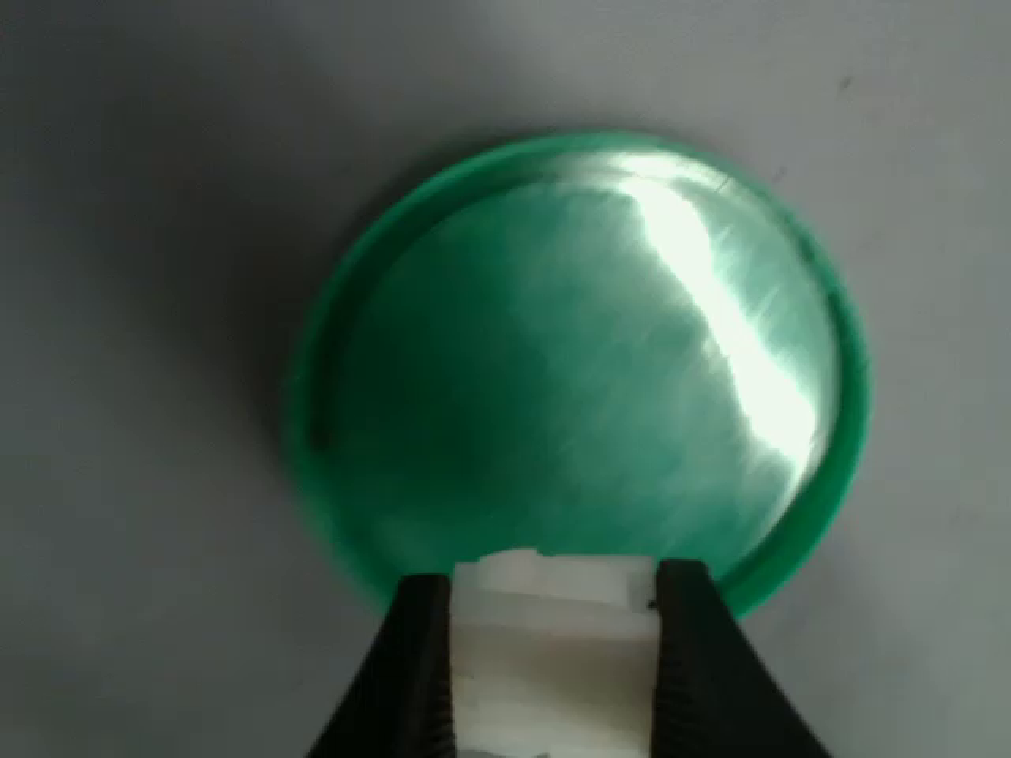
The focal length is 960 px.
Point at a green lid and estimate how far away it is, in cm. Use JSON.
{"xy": [585, 363], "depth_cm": 14.5}
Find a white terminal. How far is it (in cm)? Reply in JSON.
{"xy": [552, 640], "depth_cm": 10.6}
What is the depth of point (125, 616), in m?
0.163
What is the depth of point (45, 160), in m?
0.133
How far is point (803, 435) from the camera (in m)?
0.151
